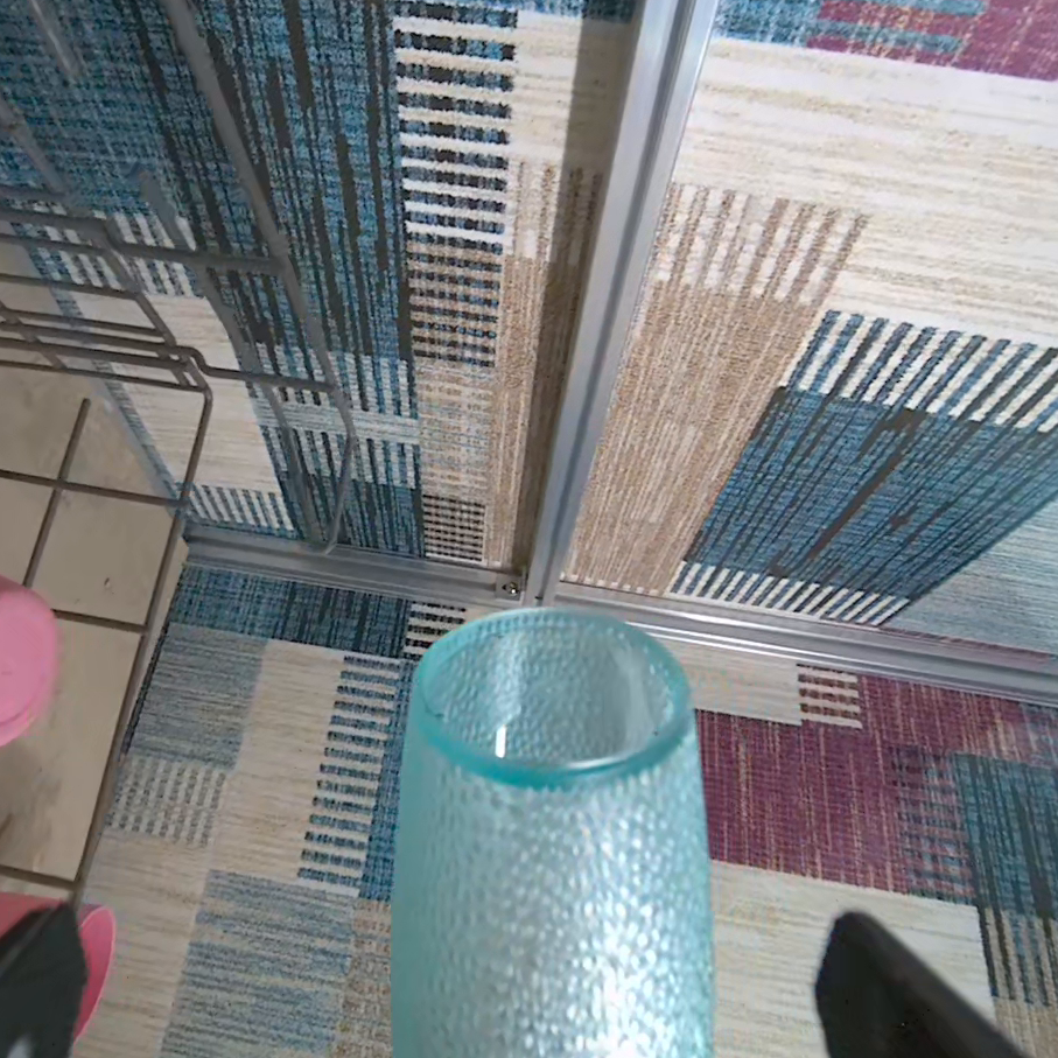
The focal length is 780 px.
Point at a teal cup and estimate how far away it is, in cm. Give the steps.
Pixel: (549, 920)
Endpoints: (391, 918), (712, 918)
Apparent span = 712 - 391 = 321 px
Actual span ≈ 6.6 cm
Depth = focal length · actual span / apparent span = 780 · 6.6 / 321 = 16.0 cm
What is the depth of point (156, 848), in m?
0.743
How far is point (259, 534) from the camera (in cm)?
85.9
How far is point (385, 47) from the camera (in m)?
0.391
